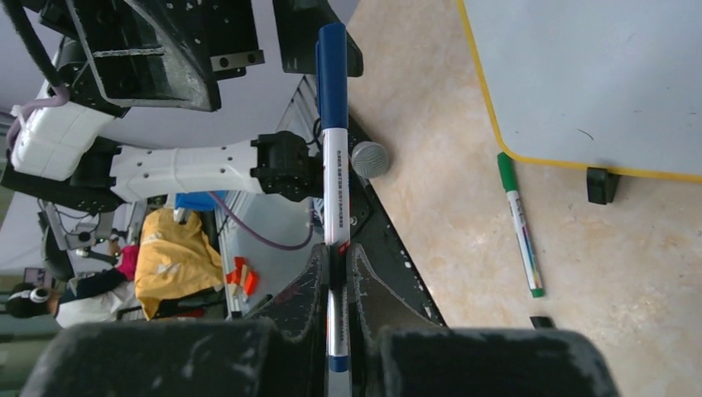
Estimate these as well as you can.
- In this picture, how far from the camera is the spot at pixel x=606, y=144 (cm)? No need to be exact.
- Approximately 26 cm.
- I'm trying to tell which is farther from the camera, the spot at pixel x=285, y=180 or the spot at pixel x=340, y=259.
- The spot at pixel x=285, y=180.
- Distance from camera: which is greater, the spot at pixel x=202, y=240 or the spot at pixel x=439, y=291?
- The spot at pixel x=202, y=240.
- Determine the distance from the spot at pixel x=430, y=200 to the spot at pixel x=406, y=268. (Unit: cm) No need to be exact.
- Approximately 9 cm.
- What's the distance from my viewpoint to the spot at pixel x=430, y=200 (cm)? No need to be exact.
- Approximately 44 cm.
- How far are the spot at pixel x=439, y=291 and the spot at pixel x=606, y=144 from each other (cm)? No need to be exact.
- Approximately 22 cm.
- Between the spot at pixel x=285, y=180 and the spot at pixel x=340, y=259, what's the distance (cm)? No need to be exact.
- Approximately 38 cm.
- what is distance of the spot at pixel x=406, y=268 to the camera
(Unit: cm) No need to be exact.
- Approximately 45 cm.
